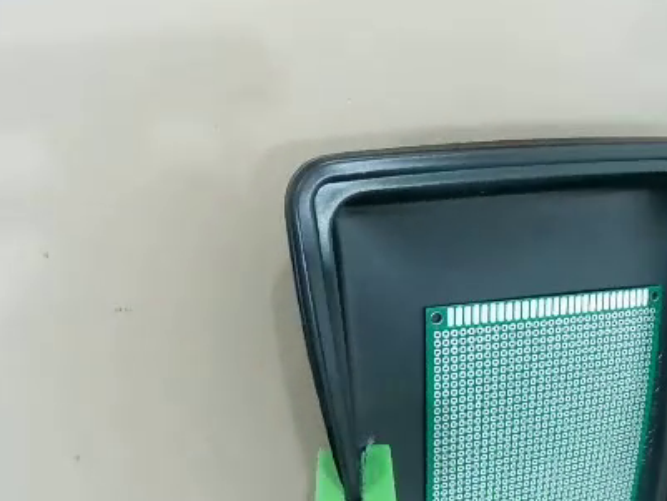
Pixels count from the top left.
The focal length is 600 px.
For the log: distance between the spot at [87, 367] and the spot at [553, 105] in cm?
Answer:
13.8cm
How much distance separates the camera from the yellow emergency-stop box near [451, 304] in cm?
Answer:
Not visible
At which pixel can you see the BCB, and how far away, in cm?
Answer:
[548, 415], 15.5cm
